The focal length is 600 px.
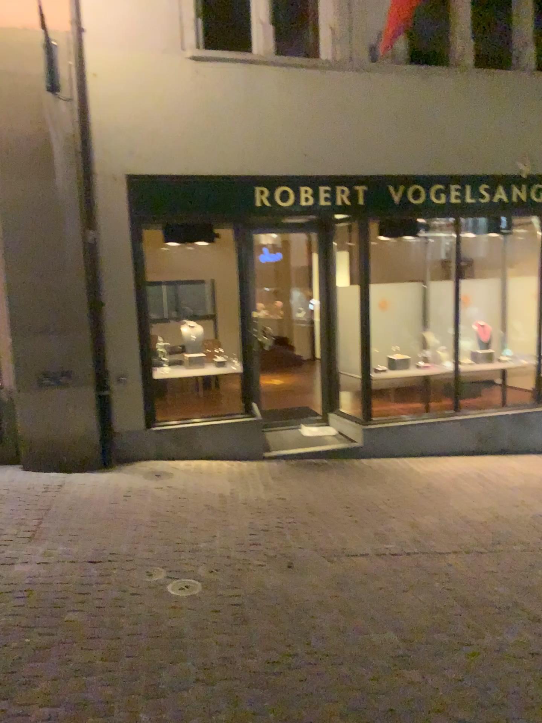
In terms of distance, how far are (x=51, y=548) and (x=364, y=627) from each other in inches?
80.7

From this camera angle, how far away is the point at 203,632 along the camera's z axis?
2.96m

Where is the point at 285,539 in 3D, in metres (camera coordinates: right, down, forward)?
(0.11, 1.30, 4.21)

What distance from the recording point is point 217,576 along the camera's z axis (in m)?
3.60

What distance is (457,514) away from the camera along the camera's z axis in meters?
4.82

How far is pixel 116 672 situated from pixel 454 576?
214 cm

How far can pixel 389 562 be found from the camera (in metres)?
3.90

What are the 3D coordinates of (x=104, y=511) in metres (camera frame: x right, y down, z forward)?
(-1.25, 1.19, 4.53)

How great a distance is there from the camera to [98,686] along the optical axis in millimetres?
2496

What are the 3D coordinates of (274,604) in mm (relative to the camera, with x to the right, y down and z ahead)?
(22, 1372, 3283)

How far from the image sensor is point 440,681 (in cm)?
267

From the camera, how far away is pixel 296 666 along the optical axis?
2.72 m

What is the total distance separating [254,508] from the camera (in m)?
4.80

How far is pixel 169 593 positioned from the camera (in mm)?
3348
